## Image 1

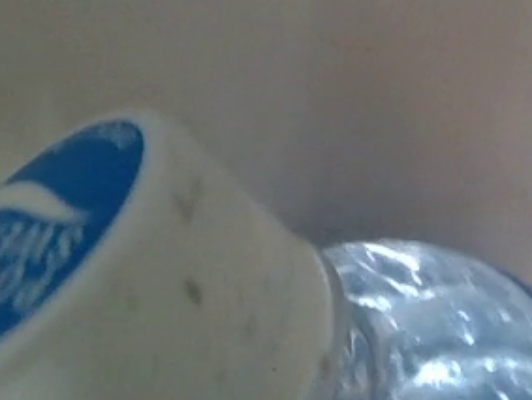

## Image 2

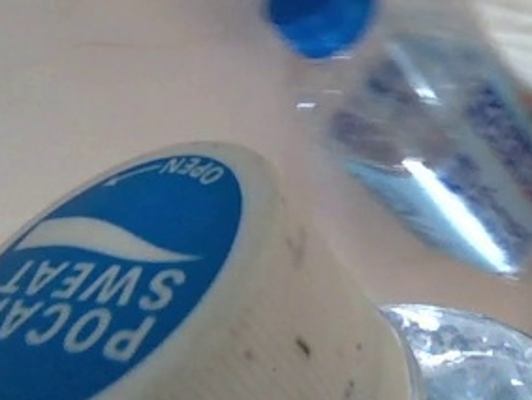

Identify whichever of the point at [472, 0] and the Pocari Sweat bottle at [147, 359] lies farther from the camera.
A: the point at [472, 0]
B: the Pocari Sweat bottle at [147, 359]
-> A: the point at [472, 0]
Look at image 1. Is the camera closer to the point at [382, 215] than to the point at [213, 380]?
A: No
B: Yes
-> A: No
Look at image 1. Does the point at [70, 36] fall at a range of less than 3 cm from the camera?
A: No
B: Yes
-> A: No
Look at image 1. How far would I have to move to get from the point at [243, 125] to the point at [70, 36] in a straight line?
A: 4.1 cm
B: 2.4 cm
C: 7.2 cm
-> B: 2.4 cm
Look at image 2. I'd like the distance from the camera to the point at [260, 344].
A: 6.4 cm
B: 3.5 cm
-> A: 6.4 cm
